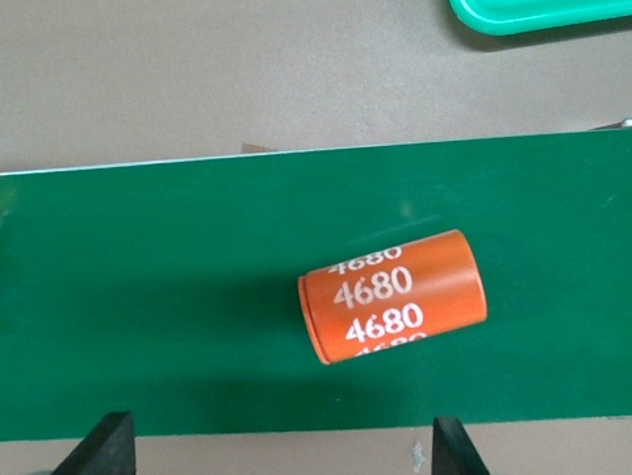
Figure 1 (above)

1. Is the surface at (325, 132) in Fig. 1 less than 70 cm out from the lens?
Yes.
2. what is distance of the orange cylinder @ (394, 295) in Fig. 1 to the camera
21.3 cm or so.
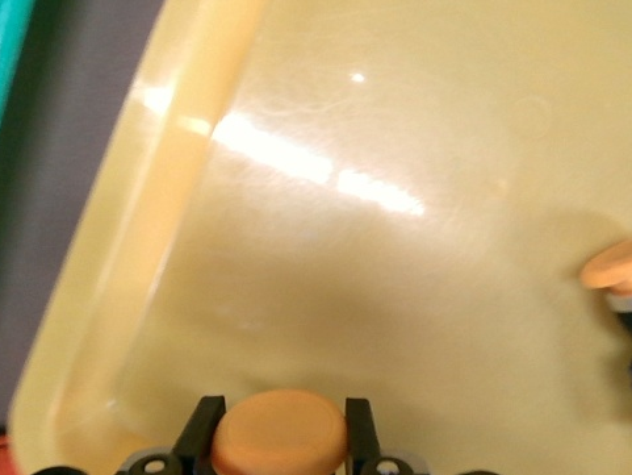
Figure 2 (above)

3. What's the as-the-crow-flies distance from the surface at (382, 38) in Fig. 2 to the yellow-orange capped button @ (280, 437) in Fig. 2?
The distance is about 14.3 cm.
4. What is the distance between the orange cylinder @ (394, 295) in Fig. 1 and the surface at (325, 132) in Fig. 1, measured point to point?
Estimated: 14.8 cm.
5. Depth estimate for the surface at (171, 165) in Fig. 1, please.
I'd say 26.2 cm.
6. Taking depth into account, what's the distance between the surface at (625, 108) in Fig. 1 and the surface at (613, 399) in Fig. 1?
Looks like 17.7 cm.
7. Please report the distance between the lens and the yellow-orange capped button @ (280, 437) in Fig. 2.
The depth is 13.1 cm.
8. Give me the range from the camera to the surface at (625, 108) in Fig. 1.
Approximately 31.3 cm.
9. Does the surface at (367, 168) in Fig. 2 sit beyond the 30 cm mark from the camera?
No.
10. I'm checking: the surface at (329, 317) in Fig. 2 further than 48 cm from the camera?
No.
